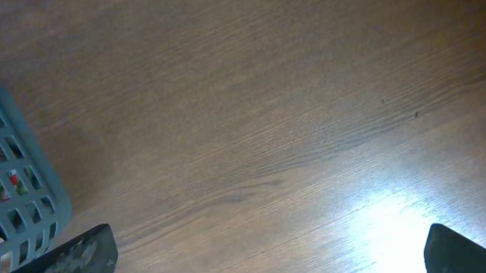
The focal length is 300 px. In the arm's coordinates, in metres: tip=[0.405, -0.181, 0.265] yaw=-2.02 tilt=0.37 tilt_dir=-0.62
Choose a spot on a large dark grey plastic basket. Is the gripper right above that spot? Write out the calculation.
Large dark grey plastic basket: pixel (41, 205)
Where the gripper would land: (260, 145)
Offset right in the image ~ -0.226 m
Offset up in the image ~ -0.058 m
Image right, in the arm's axes = (cos(yaw), sin(yaw)) = (cos(-2.02), sin(-2.02)) = (-0.434, -0.901)
Image up, in the arm's axes = (-sin(yaw), cos(yaw)) = (0.901, -0.434)
Move = offset right * image right + offset up * image up = -0.226 * (-0.434, -0.901) + (-0.058) * (0.901, -0.434) = (0.046, 0.229) m
New position = tip + move = (0.405, -0.181) + (0.046, 0.229) = (0.451, 0.048) m
Length of the move = sqrt(0.046**2 + 0.229**2) = 0.234 m
Lined up (within 0.02 m)? 0.234 >= 0.02, so no
